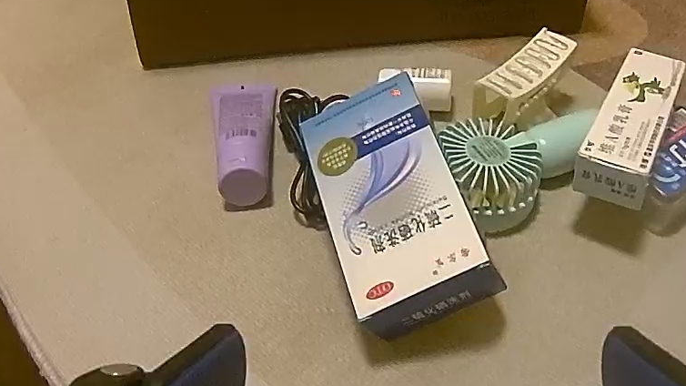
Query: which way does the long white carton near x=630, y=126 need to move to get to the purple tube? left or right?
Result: Left.
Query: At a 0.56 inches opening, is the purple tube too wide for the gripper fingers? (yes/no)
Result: Yes.
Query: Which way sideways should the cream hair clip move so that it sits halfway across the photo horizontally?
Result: Left.
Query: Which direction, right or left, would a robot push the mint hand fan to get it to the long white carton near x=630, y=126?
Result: Right.
